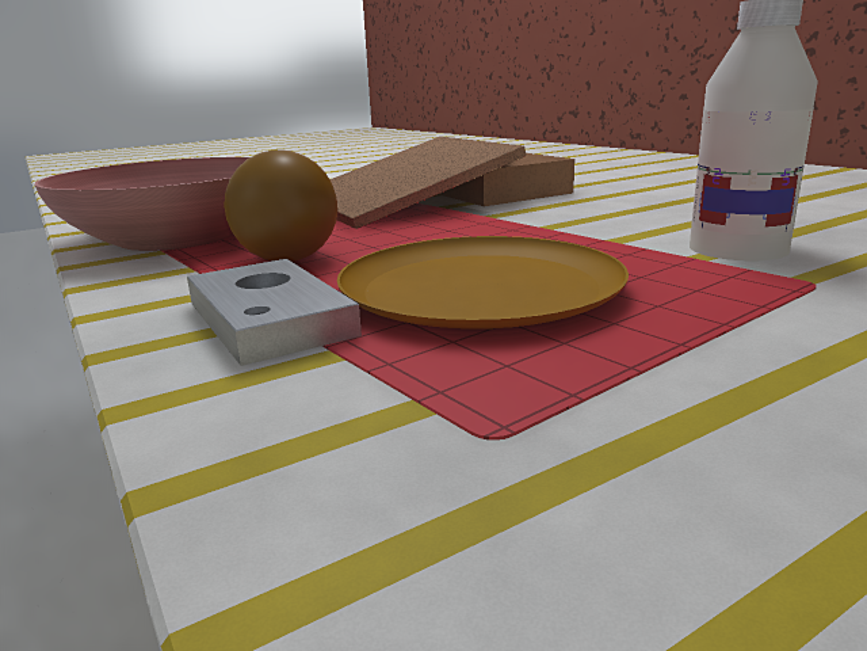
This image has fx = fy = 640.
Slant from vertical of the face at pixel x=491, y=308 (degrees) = 90
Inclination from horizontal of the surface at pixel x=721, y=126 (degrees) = 90
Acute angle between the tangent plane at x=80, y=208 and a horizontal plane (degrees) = 67
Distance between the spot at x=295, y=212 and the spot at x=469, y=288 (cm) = 11.1
